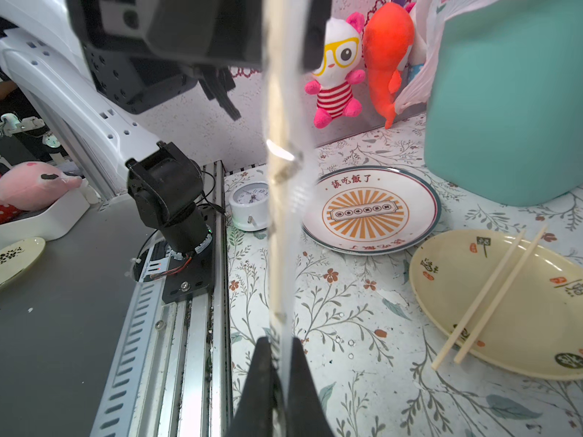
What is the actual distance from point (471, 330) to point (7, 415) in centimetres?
48.4

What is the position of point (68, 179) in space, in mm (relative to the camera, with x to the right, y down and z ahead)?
(-496, -81, 515)

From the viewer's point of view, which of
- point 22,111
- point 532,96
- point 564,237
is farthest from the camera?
point 22,111

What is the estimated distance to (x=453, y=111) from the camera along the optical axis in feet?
1.12

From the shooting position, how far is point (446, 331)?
8.89 inches

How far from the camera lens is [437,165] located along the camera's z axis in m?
0.41

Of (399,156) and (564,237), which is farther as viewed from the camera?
(399,156)

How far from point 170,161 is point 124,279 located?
20.0 cm

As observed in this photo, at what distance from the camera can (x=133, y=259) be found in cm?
40.7

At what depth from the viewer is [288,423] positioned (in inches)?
2.47

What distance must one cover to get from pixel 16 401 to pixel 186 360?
196 mm

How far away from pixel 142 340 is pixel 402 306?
12.00 inches

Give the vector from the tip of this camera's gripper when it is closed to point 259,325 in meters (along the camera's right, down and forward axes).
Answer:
(-0.033, 0.064, 0.183)

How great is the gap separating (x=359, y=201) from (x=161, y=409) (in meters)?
0.35

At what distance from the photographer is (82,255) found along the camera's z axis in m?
0.44

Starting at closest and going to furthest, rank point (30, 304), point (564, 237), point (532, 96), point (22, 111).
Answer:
point (532, 96)
point (564, 237)
point (30, 304)
point (22, 111)

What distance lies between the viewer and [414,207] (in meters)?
0.36

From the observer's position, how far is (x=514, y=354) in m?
0.21

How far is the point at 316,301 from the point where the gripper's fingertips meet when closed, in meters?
0.20

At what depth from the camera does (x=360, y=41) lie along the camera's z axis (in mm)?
499

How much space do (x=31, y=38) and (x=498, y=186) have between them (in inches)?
24.40

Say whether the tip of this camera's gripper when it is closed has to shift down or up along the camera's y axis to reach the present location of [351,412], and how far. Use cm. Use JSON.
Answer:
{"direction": "down", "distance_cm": 10.1}

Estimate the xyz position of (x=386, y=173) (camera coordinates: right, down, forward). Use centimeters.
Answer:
(16.1, -7.2, 42.7)

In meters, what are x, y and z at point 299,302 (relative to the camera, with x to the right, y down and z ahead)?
(0.009, 0.093, 0.295)

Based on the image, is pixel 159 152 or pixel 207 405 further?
pixel 159 152

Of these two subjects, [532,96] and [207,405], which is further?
[532,96]

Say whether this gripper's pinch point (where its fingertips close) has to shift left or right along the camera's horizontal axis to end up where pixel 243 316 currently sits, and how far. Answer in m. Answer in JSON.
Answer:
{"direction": "left", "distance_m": 0.053}
